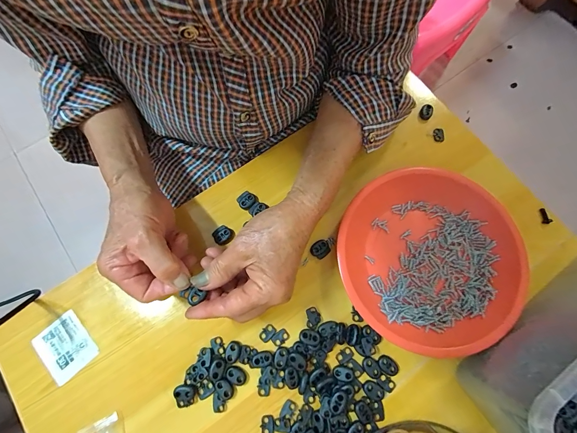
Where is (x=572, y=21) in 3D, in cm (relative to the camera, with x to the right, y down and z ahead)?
(90.8, -62.5, 93.9)

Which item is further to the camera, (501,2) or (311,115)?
(501,2)

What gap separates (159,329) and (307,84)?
1.031 ft

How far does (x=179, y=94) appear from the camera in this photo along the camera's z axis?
0.304 metres

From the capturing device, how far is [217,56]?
0.282 metres

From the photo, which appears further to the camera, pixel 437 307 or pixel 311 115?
pixel 311 115

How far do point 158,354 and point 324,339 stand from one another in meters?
0.175

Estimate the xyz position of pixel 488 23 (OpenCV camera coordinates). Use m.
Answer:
(0.682, -0.659, 1.000)

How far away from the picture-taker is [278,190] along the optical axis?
14.09 inches

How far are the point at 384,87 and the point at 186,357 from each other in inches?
13.69

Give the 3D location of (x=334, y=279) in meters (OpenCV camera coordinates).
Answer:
(0.052, 0.071, 0.333)

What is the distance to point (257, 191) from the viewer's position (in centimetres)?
35.3

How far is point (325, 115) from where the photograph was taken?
32.2 centimetres

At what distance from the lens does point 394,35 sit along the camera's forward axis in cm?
26.4

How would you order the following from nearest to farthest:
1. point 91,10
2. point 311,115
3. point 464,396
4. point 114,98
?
point 91,10 < point 464,396 < point 114,98 < point 311,115

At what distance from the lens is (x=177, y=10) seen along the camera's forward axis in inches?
6.86

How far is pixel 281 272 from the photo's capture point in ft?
0.790

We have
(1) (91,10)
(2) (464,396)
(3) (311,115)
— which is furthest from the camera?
(3) (311,115)

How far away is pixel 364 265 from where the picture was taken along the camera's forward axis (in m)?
0.330

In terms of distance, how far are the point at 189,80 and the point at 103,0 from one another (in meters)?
0.121

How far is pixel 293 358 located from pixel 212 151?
0.849 feet

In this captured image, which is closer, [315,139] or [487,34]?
[315,139]

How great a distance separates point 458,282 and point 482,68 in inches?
39.50
